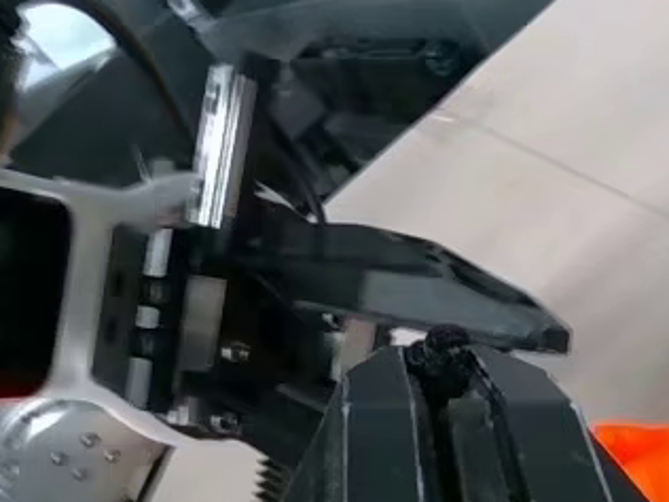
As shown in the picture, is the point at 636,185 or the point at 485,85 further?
the point at 485,85

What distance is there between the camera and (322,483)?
0.069 metres

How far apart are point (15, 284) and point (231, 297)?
0.142ft

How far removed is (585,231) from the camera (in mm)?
481

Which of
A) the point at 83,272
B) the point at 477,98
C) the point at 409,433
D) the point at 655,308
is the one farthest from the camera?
the point at 477,98

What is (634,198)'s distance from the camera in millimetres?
476

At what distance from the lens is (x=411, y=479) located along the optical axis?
0.219ft

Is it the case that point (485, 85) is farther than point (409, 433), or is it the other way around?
point (485, 85)

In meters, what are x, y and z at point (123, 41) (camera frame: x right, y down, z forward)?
(-0.053, -0.053, 0.216)

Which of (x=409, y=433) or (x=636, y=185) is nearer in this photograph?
(x=409, y=433)

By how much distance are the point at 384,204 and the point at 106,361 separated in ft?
1.603

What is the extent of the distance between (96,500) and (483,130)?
439 millimetres

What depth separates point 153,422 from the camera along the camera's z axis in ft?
0.604

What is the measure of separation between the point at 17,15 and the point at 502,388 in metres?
0.136

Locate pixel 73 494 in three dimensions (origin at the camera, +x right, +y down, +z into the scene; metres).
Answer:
(-0.092, 0.086, 0.290)

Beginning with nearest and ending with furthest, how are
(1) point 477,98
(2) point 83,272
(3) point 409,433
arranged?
(3) point 409,433
(2) point 83,272
(1) point 477,98

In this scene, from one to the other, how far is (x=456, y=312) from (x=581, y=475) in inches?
3.48

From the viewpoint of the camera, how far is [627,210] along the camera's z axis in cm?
47.2

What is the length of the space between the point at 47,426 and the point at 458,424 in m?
0.225

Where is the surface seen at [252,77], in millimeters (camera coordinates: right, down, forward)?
(-19, -40, 194)

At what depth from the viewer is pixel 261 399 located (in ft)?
0.582

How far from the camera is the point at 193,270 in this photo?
17.6 cm

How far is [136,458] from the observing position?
29.7 centimetres
